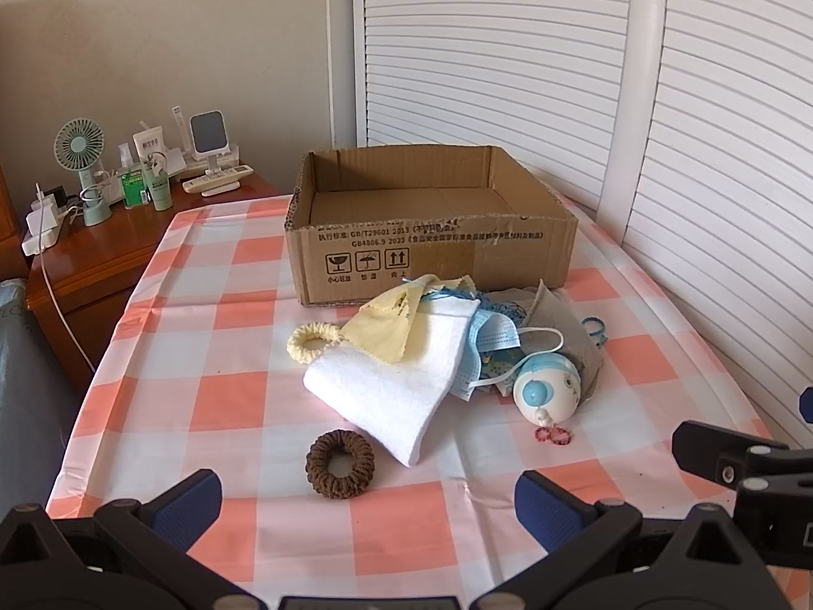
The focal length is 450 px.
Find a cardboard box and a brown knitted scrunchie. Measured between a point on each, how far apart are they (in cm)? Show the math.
Cardboard box: at (342, 235), depth ≈ 33.9 cm
Brown knitted scrunchie: at (331, 486), depth ≈ 24.7 cm
Gap in the image plane ≈ 16.8 cm
Depth gap = 33.9 − 24.7 = 9.2 cm
Distance = √(gap in the image plane² + depth gap²) = √(16.8² + 9.2²) = 19.2 cm
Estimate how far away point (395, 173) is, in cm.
53.6
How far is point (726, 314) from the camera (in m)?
0.402
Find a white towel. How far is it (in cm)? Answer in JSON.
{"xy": [392, 401], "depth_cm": 26.6}
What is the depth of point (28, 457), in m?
0.433
